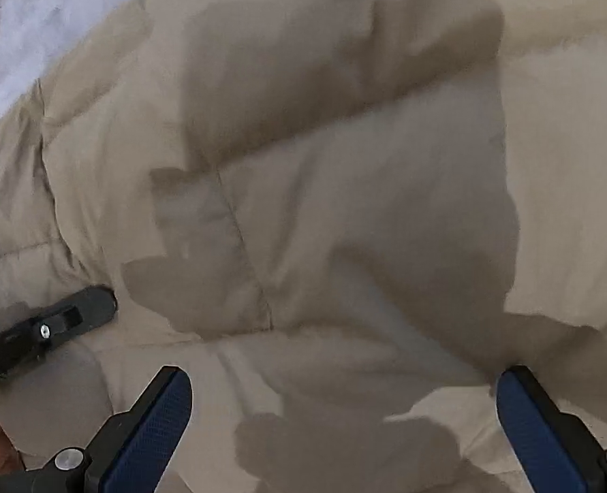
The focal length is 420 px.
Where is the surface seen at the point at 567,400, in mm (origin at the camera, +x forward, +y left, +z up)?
(102, -79, -46)

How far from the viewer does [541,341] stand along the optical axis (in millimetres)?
106

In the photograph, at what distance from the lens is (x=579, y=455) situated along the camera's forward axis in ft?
0.21

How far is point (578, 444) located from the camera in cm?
6.7

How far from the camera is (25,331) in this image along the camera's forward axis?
0.18m

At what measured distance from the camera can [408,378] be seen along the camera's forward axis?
0.13 meters

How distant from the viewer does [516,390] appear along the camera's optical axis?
95 mm

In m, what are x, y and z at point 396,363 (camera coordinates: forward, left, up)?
(0.127, -0.029, -0.037)

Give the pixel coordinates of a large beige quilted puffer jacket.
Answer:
[421, 148]

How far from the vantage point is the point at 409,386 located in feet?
0.41

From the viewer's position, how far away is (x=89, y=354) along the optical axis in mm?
205
